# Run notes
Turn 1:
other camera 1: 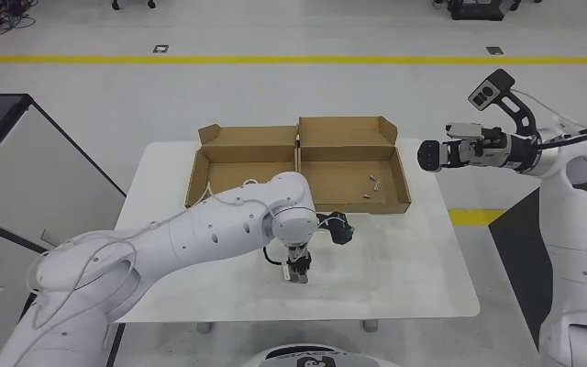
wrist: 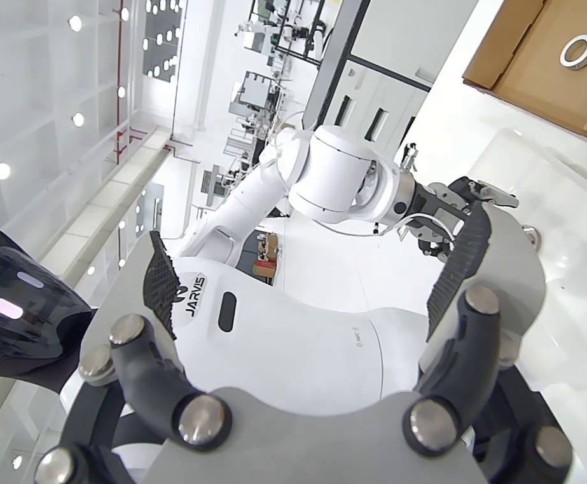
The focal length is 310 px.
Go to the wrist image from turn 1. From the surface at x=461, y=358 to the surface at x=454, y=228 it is 0.35 metres.
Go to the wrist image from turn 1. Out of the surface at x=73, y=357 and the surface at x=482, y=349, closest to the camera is the surface at x=482, y=349.
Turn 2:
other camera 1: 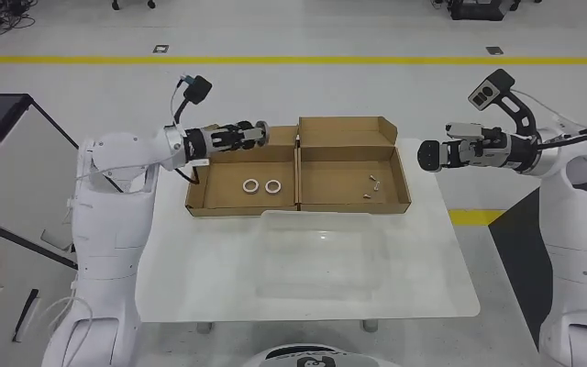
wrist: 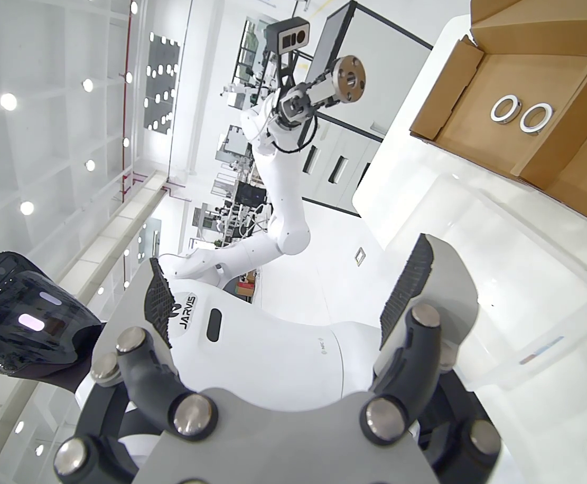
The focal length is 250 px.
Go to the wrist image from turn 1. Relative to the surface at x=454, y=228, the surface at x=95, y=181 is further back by 5.04 metres.
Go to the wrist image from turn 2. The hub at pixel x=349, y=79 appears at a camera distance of 0.33 metres.
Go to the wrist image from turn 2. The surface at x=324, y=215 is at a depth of 3.28 metres.
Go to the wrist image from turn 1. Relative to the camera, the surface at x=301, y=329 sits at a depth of 0.50 metres.
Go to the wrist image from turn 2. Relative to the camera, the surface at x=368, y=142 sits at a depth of 1.04 metres.
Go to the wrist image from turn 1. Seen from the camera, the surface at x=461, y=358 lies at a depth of 0.06 metres.
